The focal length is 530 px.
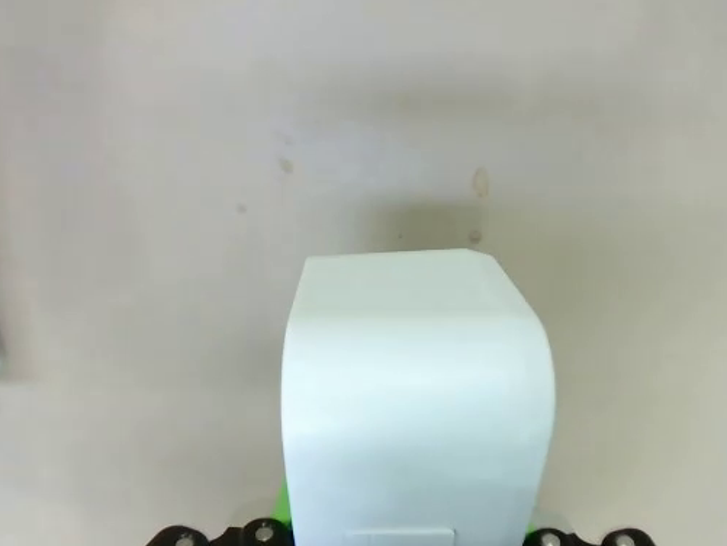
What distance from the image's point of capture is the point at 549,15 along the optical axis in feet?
0.584

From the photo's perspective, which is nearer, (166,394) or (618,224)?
(618,224)

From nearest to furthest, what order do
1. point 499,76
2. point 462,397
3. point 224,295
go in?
point 462,397, point 499,76, point 224,295

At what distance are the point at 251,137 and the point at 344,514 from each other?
0.161 meters

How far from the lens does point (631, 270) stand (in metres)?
0.205

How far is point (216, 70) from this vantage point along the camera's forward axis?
19.9 cm

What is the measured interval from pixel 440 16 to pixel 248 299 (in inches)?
5.58

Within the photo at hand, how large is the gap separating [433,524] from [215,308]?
0.169 meters

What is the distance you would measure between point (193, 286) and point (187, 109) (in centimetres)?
7.8

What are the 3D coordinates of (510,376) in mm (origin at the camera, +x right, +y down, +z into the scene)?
(24, 16, 81)

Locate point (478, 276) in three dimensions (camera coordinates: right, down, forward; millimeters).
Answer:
(23, 1, 105)

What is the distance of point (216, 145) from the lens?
0.686ft

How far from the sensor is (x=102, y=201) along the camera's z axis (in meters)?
0.222

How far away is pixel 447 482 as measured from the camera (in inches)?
3.28

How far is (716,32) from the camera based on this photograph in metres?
0.169

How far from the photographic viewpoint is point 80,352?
249 mm

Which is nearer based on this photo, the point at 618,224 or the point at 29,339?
the point at 618,224

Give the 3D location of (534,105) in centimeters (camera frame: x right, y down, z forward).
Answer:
(6.5, -6.5, 18.9)

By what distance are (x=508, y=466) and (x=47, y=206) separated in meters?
0.239

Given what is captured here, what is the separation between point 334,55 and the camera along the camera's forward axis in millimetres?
193

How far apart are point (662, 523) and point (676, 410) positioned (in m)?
0.080

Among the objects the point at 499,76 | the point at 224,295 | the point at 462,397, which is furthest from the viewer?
the point at 224,295
